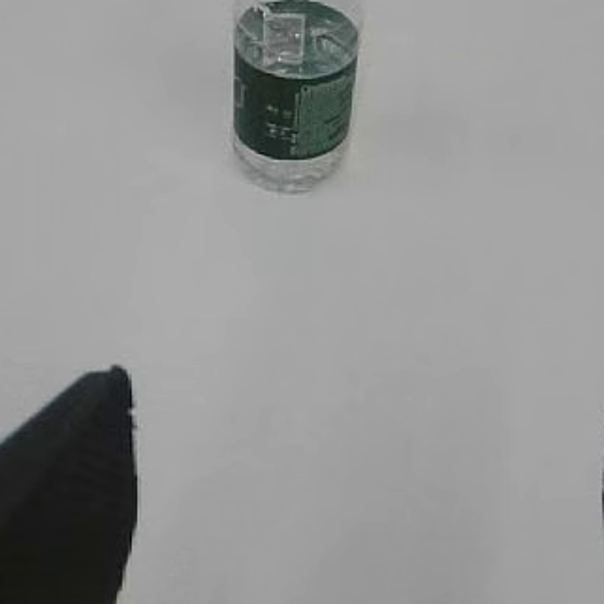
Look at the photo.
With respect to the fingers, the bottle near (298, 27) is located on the left.
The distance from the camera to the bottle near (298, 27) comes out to 0.402 metres.
